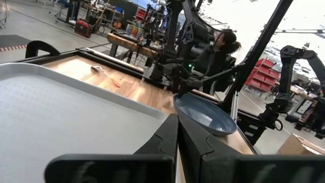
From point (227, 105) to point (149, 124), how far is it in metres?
0.489

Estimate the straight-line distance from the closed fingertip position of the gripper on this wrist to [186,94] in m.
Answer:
0.588

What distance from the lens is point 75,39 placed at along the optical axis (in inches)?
165.73

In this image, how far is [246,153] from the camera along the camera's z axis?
0.499 meters

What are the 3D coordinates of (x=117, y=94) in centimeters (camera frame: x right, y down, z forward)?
(-13.4, 0.6, 47.8)

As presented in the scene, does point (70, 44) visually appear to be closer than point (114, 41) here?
No

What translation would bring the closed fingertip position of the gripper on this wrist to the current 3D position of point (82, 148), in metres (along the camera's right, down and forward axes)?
(-0.155, 0.081, 0.182)

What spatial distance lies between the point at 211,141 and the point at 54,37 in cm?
454.9

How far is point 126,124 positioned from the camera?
15.92 inches

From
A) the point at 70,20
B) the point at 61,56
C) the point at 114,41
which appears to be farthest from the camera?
the point at 70,20

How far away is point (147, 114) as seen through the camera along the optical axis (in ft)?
1.587

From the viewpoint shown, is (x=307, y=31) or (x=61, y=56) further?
(x=307, y=31)

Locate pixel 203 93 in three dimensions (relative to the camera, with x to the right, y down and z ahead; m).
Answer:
(0.215, 0.003, 0.880)

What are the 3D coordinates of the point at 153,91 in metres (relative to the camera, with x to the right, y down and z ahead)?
(-0.039, -0.006, 0.685)

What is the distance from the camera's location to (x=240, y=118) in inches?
32.07

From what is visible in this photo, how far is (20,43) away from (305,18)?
6533mm

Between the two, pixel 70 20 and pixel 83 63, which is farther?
pixel 70 20

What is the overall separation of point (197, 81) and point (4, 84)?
1.709 ft

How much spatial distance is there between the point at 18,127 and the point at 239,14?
5.788m

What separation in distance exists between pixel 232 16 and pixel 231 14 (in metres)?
0.095

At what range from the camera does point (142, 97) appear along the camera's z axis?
591 mm

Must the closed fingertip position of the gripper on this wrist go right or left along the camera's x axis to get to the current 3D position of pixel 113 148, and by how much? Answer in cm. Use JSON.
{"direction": "left", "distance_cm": 10.9}

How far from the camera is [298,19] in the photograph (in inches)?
175.71

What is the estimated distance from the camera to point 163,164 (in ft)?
0.114

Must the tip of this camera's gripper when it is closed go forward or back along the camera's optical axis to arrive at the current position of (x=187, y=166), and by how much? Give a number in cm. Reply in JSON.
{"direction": "back", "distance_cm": 3.0}

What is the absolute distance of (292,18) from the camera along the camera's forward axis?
4.565 m

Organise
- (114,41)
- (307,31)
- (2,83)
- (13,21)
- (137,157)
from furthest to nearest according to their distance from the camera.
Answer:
(307,31) → (13,21) → (114,41) → (2,83) → (137,157)
